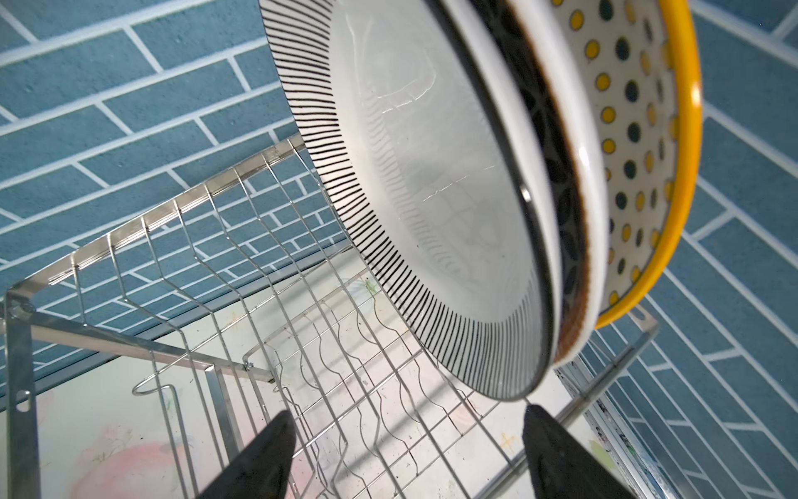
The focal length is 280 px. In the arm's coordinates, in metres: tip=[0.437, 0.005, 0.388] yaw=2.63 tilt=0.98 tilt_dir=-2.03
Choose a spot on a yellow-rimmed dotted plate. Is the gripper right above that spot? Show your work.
Yellow-rimmed dotted plate: pixel (630, 38)
Where the gripper would land: (421, 426)
Gap right in the image ≈ 0.060 m
Gap up in the image ≈ 0.076 m
Image right, in the arm's axes = (cos(yaw), sin(yaw)) = (cos(2.63), sin(2.63)) = (-0.872, 0.490)
Image up, in the arm's axes = (-sin(yaw), cos(yaw)) = (-0.490, -0.872)
Move = gap right × image right + gap up × image up = 0.060 × (-0.872, 0.490) + 0.076 × (-0.490, -0.872) = (-0.090, -0.037) m
New position = tip + move = (0.437, 0.005) + (-0.090, -0.037) = (0.347, -0.032) m
Distance to move = √((-0.090)² + (-0.037)²) = 0.097 m
Lined up (within 0.02 m)? 0.097 ≥ 0.02, so no
